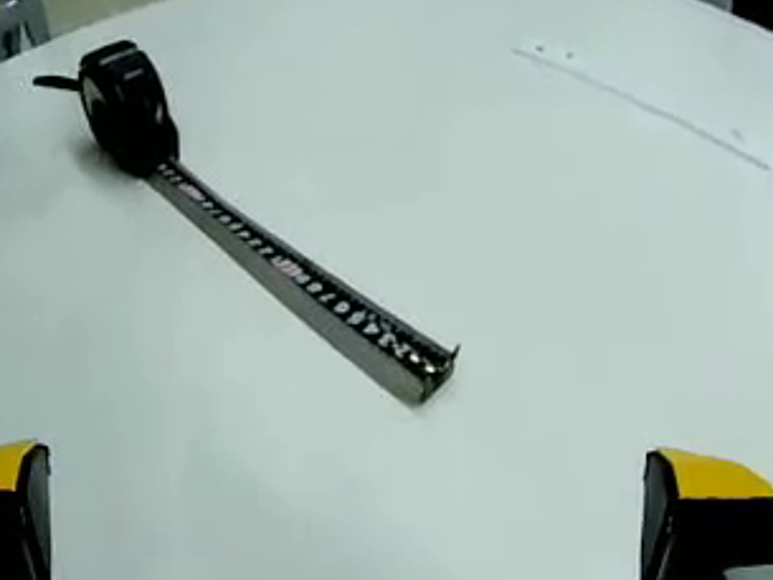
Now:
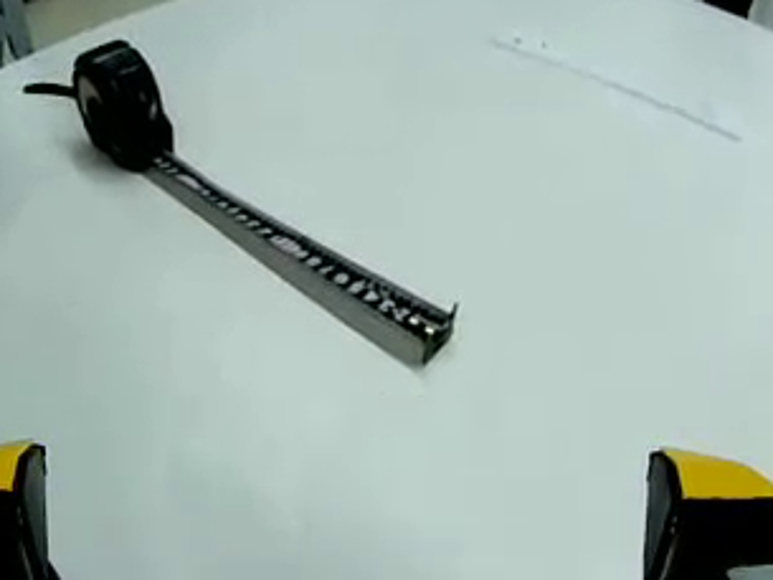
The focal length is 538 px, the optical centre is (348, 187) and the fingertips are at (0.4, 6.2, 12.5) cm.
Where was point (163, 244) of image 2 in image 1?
[164, 254]
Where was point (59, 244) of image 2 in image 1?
[58, 252]
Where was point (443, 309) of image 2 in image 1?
[445, 348]
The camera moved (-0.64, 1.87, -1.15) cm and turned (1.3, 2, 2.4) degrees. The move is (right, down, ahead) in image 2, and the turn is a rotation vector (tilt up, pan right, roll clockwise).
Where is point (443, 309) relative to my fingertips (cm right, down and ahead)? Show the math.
Same point in image 1: (445, 348)
Lens distortion: small
Without the rotation = (445, 348) rotated by (-1.3, -2, -2.4) degrees = (433, 357)
Shift in y = 357 − 309 = 48 px
Pixels from centre = 357 − 187 = 170 px
Depth = (focal length × move down − pixels from centre × move ahead) / shift = (538 × 1.87 − 170 × (-1.15)) / 48 = (1006.06 − (-195.5)) / 48 = 1201.56 / 48 = 25.0 cm
Right of the camera ≈ 4.5 cm
Down from the camera ≈ 5.9 cm
From the fingertips = (right, down, depth) − fingertips = (4.5, 5.9, 25.0) − (0.4, 6.2, 12.5) = (4.1, -0.3, 12.5) cm
Between the fingers? no
